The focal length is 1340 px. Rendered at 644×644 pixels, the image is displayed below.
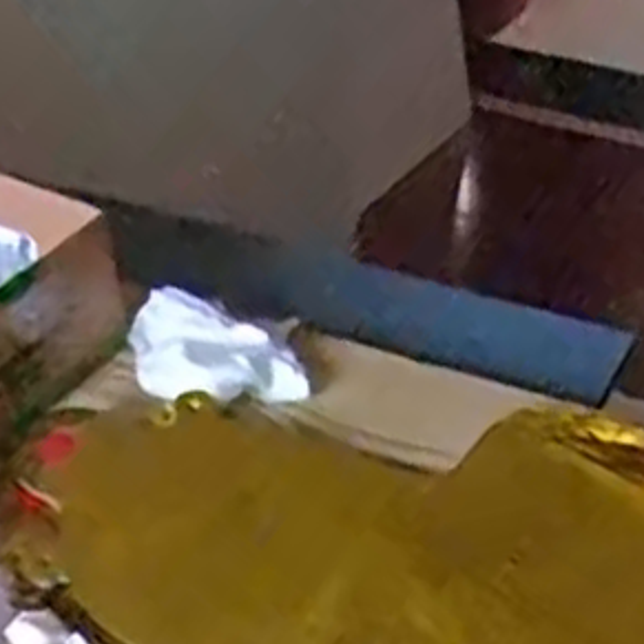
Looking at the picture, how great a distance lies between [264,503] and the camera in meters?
0.535

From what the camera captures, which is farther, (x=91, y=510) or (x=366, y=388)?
(x=366, y=388)

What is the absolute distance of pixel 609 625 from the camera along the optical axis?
0.500m

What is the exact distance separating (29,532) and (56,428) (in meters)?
0.046

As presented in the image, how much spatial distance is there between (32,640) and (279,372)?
167 millimetres

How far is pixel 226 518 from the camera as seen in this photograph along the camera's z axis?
0.533 meters

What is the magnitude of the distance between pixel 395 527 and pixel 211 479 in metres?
0.076

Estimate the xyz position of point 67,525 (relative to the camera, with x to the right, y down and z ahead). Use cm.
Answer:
(-9.7, 7.9, 52.4)

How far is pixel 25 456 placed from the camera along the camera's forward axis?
542mm

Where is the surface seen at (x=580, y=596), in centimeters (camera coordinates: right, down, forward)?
(10.0, 10.6, 50.6)

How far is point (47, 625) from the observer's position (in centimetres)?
48.8

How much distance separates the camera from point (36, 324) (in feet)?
1.840

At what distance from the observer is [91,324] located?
582 millimetres

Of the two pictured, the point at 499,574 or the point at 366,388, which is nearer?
the point at 499,574

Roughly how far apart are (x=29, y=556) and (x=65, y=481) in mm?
33

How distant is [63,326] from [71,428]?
4.7 centimetres

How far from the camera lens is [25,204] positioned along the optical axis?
0.638m

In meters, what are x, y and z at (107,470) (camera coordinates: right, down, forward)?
(-0.084, 0.059, 0.537)

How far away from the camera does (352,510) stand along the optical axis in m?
0.533

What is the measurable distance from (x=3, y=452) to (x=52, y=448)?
2.0cm
